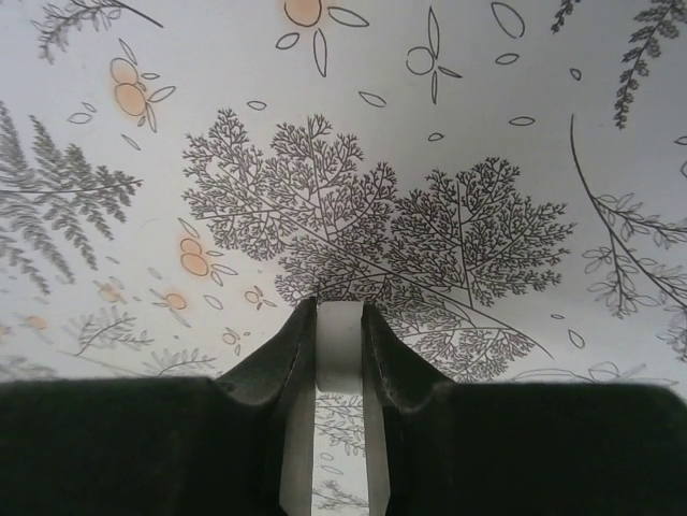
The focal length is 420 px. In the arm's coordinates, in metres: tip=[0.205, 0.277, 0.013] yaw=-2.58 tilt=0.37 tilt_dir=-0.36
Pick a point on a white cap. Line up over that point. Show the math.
White cap: pixel (338, 347)
Spot straight below the gripper: (340, 310)
Offset right in the picture: about 0.004 m
Offset up in the picture: about 0.001 m
Picture right, in the arm's axes = (cos(yaw), sin(yaw)) = (cos(-2.58), sin(-2.58)) = (-0.846, -0.533)
Picture up, in the arm's axes = (-sin(yaw), cos(yaw)) = (0.533, -0.846)
Move = offset right * picture right + offset up * picture up = 0.004 * (-0.846, -0.533) + 0.001 * (0.533, -0.846) = (-0.003, -0.003) m
Target = tip + move = (0.205, 0.277) + (-0.003, -0.003) = (0.202, 0.274) m
Length of the move = sqrt((-0.003)^2 + (-0.003)^2) = 0.004 m
Lined up before moving (within 0.02 m)? 0.004 < 0.02, so yes
